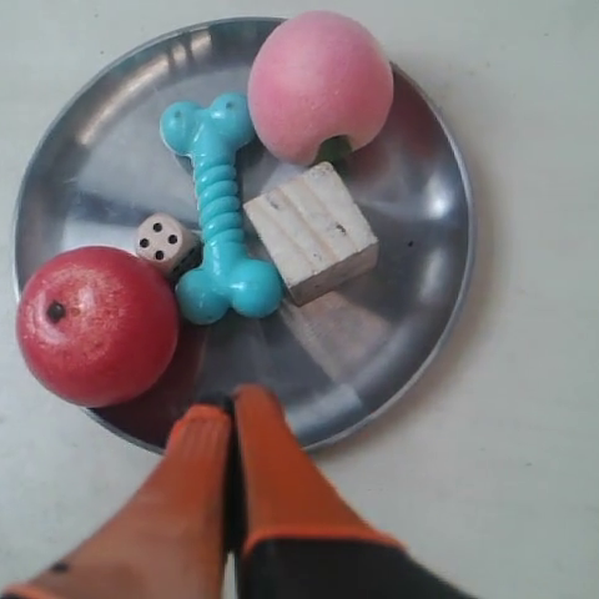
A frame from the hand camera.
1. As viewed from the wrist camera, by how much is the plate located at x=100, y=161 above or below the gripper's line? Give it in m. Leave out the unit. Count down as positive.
-0.003
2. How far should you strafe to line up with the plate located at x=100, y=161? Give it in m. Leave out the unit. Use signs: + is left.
0.082
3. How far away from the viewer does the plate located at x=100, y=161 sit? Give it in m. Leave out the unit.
0.386
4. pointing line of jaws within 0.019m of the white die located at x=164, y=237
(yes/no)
No
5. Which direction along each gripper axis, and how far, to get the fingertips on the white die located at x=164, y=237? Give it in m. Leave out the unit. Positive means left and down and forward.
(0.036, 0.026, 0.216)
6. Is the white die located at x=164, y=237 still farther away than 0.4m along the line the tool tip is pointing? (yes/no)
No
